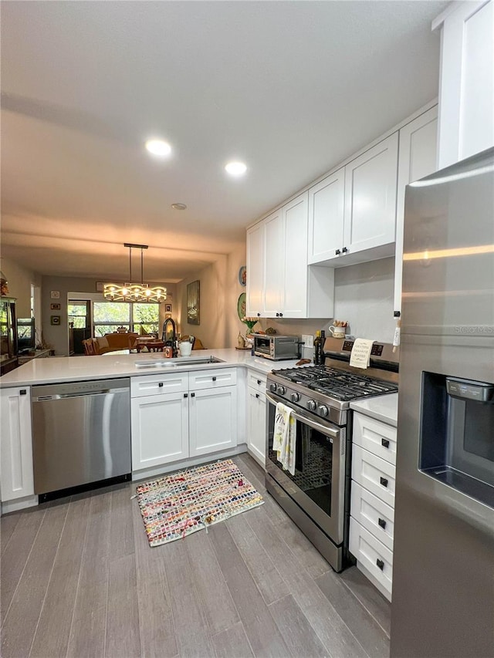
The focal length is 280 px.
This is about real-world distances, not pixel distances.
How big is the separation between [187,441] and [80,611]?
1.26m

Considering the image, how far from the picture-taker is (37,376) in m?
2.04

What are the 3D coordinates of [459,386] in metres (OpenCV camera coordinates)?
(0.60, 0.16, 0.79)

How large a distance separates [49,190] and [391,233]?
110 inches

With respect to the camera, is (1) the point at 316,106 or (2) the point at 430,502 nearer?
(2) the point at 430,502

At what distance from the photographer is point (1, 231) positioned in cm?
358

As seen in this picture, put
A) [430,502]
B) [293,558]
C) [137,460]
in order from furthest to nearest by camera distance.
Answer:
[137,460] > [293,558] > [430,502]

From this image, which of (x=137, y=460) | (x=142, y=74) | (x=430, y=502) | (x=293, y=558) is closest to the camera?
(x=430, y=502)

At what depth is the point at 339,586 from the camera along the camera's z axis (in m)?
1.43

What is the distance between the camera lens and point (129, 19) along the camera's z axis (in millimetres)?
1016

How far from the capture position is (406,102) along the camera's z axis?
56.4 inches

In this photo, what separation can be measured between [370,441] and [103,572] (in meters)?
1.59

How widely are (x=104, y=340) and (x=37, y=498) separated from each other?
5.61 metres

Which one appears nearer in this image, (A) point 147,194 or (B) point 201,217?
(A) point 147,194

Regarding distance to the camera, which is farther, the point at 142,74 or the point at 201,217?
the point at 201,217

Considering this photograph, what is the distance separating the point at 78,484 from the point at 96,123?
2.47m

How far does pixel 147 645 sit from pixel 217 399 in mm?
1595

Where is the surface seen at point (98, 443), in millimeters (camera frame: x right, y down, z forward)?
(-1161, 893, 2176)

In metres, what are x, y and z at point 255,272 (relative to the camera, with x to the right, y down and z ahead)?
(0.09, -0.65, 3.23)

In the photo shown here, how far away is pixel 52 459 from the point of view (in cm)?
204

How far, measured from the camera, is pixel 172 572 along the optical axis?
151 cm

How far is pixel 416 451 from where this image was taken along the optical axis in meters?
0.91

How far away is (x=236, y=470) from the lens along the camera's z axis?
2.47m
